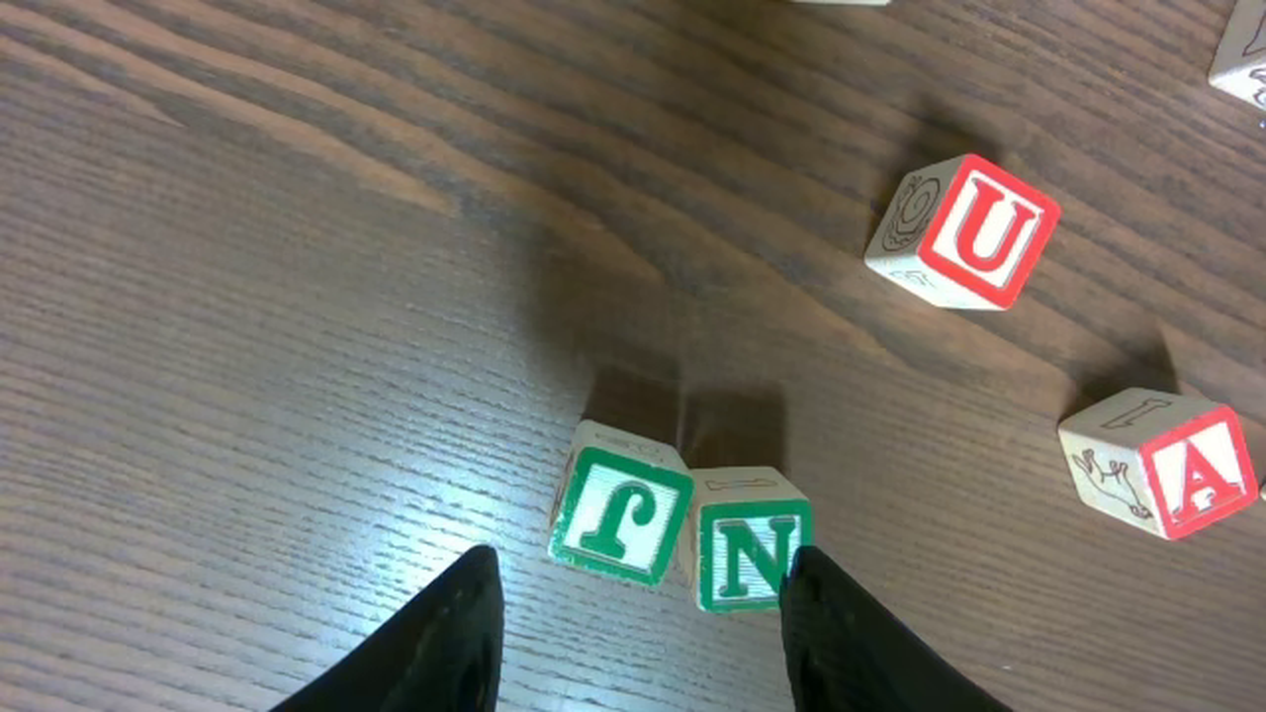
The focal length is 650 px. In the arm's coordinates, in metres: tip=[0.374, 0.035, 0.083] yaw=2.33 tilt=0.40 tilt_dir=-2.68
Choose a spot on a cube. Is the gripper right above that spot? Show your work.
Cube: at (622, 503)
Where the gripper would land: (601, 477)
Offset right in the picture ≈ 0.006 m
Offset up in the picture ≈ -0.007 m
Picture right, in the arm's axes = (cos(yaw), sin(yaw)) = (cos(2.33), sin(2.33)) = (-0.688, 0.725)
Picture up, in the arm's axes = (-sin(yaw), cos(yaw)) = (-0.725, -0.688)
Move = offset right · picture right + offset up · picture up = 0.006 · (-0.688, 0.725) + (-0.007) · (-0.725, -0.688) = (0.001, 0.009) m
New position = tip + move = (0.374, 0.035) + (0.001, 0.009) = (0.375, 0.044) m
Distance to move = √(0.001² + 0.009²) = 0.009 m
Lined up (within 0.02 m)? 0.009 < 0.02, so yes
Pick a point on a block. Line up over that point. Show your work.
Block: at (970, 224)
Where the gripper would land: (601, 477)
Offset right in the picture ≈ 0.092 m
Offset up in the picture ≈ 0.063 m
Picture right, in the arm's axes = (cos(yaw), sin(yaw)) = (cos(2.33), sin(2.33)) = (-0.688, 0.725)
Picture up, in the arm's axes = (-sin(yaw), cos(yaw)) = (-0.725, -0.688)
Move = offset right · picture right + offset up · picture up = 0.092 · (-0.688, 0.725) + 0.063 · (-0.725, -0.688) = (-0.109, 0.023) m
New position = tip + move = (0.374, 0.035) + (-0.109, 0.023) = (0.265, 0.058) m
Distance to move = √((-0.109)² + 0.023²) = 0.111 m
Lined up to begin with (within 0.02 m)? 0.111 ≥ 0.02, so no
